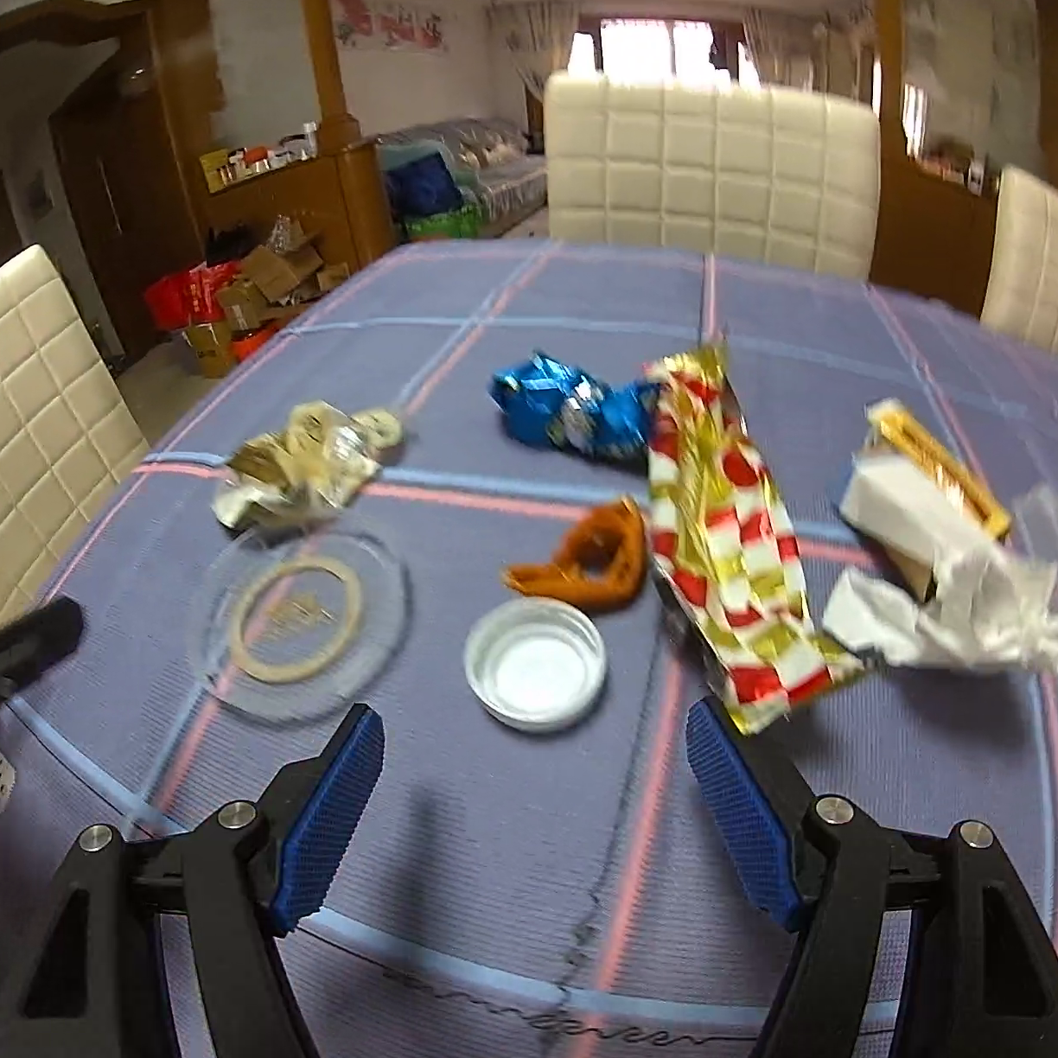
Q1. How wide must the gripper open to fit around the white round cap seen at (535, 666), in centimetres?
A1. 4.2 centimetres.

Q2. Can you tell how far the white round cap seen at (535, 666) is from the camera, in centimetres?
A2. 15.9 centimetres.

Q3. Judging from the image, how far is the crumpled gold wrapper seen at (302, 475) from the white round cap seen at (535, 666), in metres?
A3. 0.126 metres.

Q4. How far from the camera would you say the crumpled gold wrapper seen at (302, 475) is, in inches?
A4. 8.0 inches.

